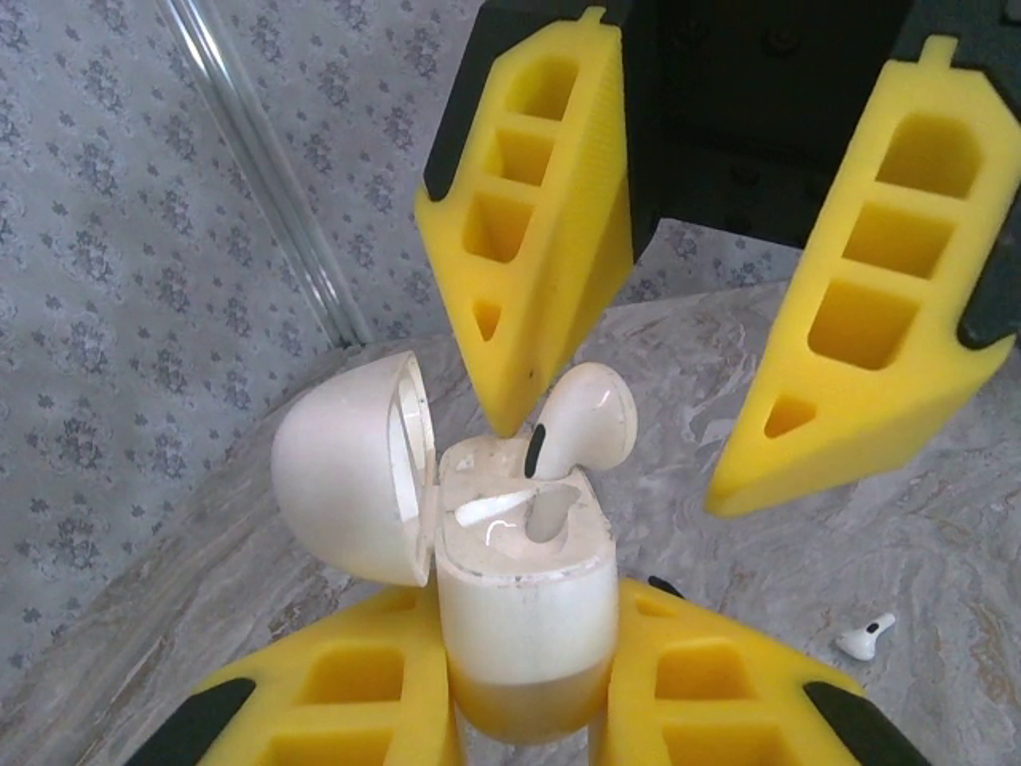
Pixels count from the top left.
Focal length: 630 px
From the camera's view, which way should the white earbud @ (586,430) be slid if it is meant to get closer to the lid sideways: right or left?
left
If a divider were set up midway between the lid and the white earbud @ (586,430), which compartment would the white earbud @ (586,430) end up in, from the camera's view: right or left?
right
